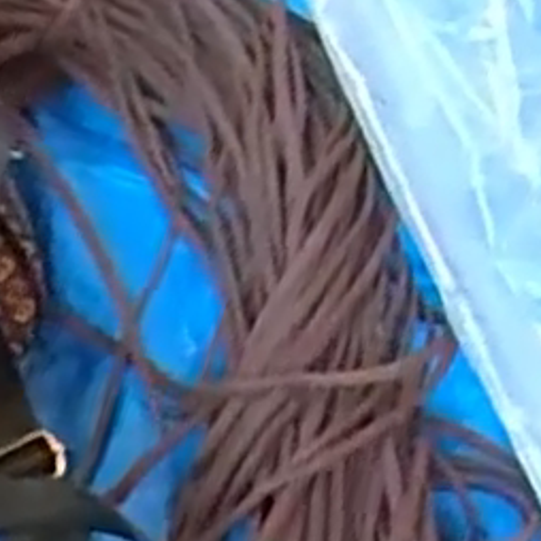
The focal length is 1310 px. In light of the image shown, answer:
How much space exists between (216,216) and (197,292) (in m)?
0.04

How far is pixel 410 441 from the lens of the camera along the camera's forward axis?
0.53 m

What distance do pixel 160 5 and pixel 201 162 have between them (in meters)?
0.08

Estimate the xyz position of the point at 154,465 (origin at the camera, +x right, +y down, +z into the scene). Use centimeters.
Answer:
(-4.6, 7.8, 54.8)

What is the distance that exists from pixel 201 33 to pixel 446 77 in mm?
119

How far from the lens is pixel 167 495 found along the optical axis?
1.794 feet

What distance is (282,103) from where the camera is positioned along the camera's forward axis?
589 millimetres

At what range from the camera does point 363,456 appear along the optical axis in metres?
0.53

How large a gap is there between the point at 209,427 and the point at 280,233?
89 millimetres

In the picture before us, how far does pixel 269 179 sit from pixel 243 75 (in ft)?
0.22

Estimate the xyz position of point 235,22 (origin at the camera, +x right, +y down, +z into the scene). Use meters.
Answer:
(-0.017, -0.120, 0.627)

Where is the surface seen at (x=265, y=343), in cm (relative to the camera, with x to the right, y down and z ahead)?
(-0.2, 3.0, 55.8)

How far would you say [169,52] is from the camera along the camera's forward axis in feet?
2.02

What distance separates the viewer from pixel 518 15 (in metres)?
0.56

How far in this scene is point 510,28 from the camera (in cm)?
57.1

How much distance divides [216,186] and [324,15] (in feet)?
0.32

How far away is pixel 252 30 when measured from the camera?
2.040ft

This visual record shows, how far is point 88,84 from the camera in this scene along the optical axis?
62.1 centimetres
